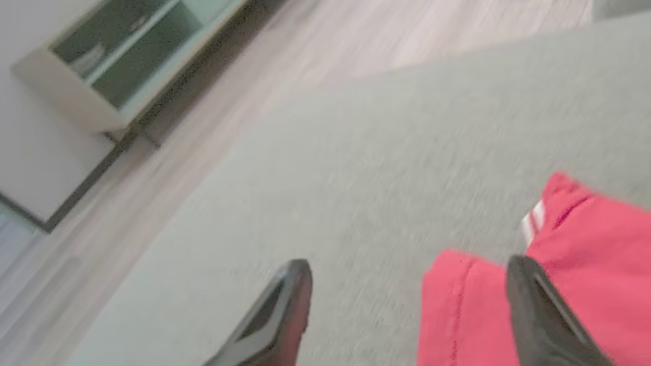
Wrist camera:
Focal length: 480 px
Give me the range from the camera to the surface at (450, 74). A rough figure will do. Approx. 40cm.
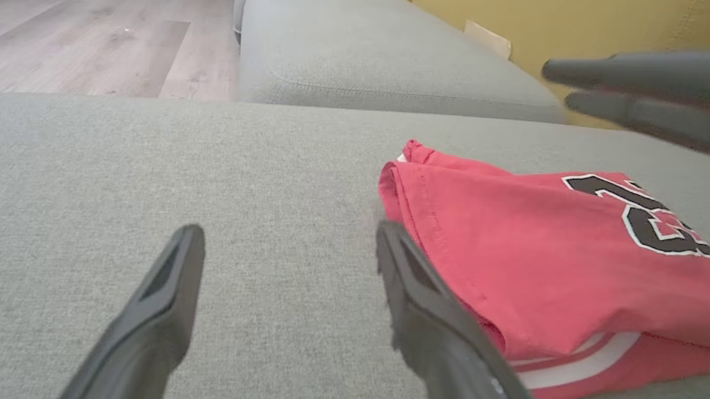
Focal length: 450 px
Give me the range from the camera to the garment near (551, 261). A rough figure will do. Approx. 26cm.
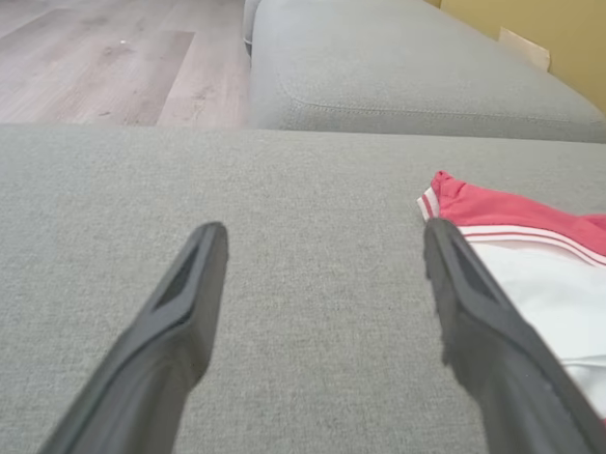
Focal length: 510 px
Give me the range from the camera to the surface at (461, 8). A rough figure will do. Approx. 146cm.
